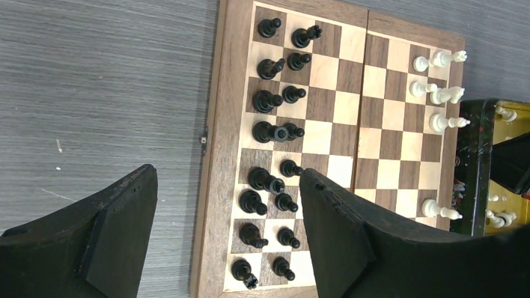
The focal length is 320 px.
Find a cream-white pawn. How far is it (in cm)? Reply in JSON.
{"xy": [432, 210], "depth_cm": 34.6}
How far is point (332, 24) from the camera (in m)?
0.302
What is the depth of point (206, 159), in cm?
28.0
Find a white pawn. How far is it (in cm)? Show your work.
Pixel: (443, 58)
Opposite edges: (413, 65), (466, 53)
Apparent size = √((466 - 413)² + (65 - 53)²) = 54 px
True size ≈ 5.2 cm
Distance = focal length × true size / apparent size = 320 × 5.2 / 54 = 30.8 cm
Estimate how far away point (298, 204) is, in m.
0.298
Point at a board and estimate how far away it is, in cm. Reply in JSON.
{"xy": [346, 113], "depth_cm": 31.2}
